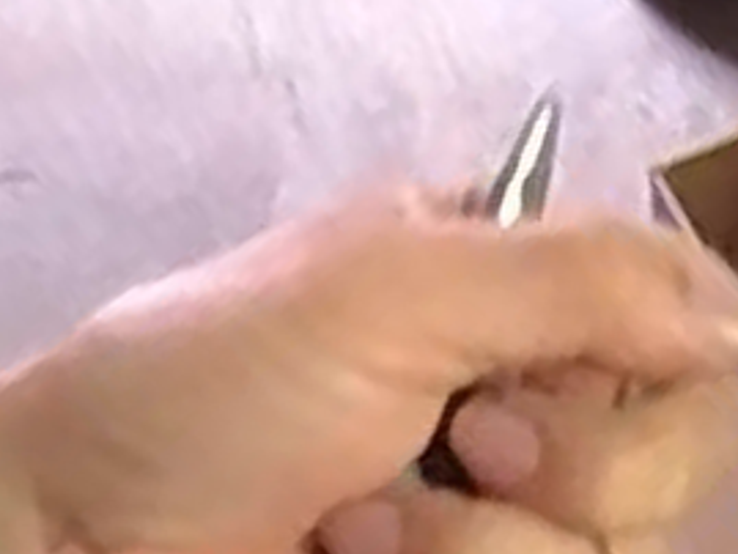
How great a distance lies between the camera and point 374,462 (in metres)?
0.321

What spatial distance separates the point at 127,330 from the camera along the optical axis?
0.321 metres

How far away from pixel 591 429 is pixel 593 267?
2.5cm

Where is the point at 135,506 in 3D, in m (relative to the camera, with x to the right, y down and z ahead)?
(-0.035, 0.034, 0.318)

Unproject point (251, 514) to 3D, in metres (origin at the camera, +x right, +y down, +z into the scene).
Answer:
(-0.018, 0.036, 0.320)

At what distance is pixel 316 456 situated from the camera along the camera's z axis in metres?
0.317

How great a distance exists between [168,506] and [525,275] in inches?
2.51

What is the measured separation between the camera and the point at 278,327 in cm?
31.3

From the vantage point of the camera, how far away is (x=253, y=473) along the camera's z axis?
12.43 inches

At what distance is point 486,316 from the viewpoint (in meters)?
0.310

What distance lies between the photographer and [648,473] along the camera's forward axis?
1.029 feet

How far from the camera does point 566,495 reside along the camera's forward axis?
12.41 inches

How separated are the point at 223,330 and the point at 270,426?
16 mm

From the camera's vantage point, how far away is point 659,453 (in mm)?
314

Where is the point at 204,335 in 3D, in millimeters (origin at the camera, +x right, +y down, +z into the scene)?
(-24, 9, 317)
